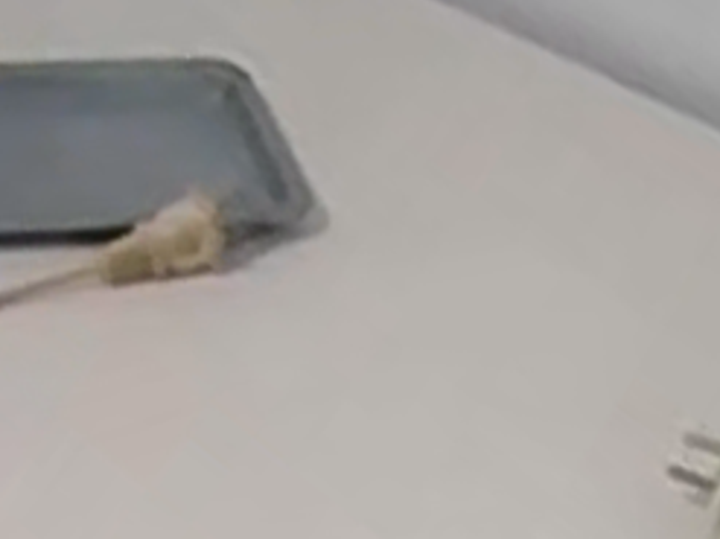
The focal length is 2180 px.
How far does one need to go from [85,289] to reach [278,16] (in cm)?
23.5

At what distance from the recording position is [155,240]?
709mm

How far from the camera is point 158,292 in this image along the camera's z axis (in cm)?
70.8

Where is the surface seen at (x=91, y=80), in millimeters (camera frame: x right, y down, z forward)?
(-103, -73, 833)

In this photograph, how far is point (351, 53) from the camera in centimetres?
87.2

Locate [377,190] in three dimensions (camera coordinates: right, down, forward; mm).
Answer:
(6, -28, 784)

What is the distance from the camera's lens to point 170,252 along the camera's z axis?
71.2 centimetres

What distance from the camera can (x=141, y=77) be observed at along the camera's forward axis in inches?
32.88

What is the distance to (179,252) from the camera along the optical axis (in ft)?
2.341

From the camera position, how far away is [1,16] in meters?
0.880

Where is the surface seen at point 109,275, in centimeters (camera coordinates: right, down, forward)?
(-8.2, 0.2, 70.7)

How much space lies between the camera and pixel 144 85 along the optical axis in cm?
83.0

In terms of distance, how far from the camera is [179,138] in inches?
31.58
